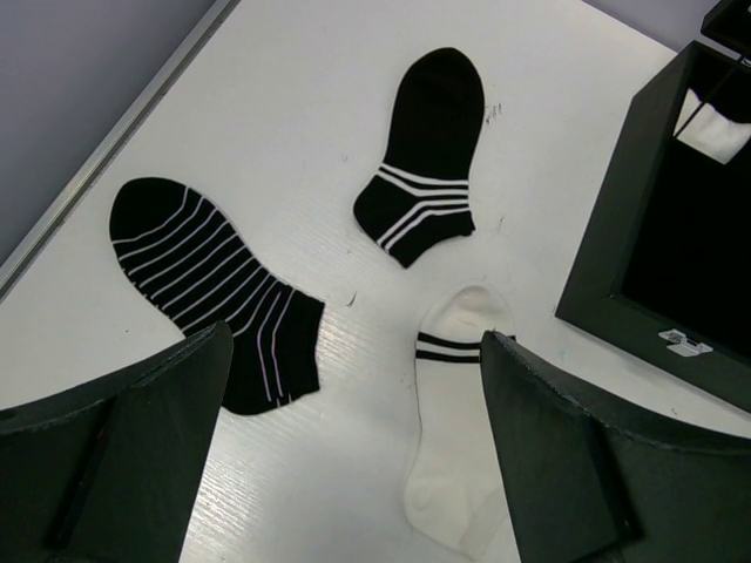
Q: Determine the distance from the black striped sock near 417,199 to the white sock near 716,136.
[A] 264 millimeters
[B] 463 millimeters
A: A
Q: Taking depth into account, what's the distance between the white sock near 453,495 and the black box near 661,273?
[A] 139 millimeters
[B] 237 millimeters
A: B
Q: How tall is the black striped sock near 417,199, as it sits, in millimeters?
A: 16 millimeters
